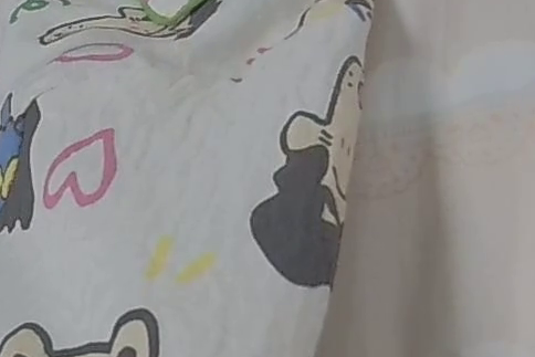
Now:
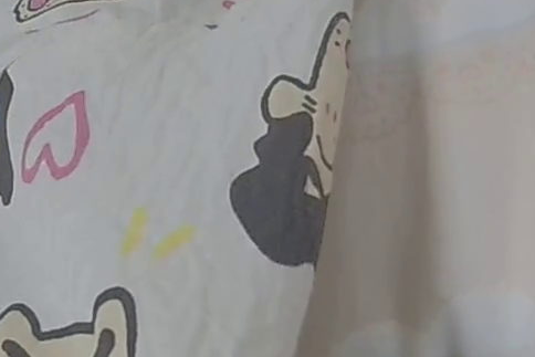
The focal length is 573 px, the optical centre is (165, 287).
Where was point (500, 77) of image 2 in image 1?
[509, 139]
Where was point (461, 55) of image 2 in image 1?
[472, 116]
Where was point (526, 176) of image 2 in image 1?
[532, 236]
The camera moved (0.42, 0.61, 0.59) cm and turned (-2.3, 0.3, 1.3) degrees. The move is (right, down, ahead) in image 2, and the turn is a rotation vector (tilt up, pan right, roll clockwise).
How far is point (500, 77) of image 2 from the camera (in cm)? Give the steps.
Match in image 1: (509, 139)
Lens distortion: too large to triangulate
Depth ≈ 12.0 cm
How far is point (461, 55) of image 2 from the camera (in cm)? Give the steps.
Match in image 1: (472, 116)
Lens distortion: too large to triangulate
Depth ≈ 12.6 cm
